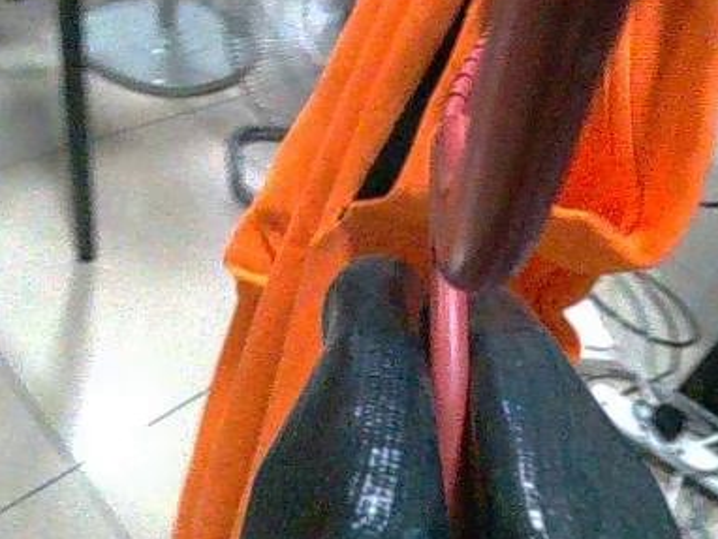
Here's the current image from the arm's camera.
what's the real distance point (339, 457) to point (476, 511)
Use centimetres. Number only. 1.2
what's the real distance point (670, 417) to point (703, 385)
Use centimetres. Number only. 7.9
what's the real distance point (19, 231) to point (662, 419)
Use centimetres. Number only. 94.0
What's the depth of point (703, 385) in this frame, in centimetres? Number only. 112.6
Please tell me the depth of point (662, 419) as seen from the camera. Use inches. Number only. 43.2
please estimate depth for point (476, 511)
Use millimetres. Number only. 63
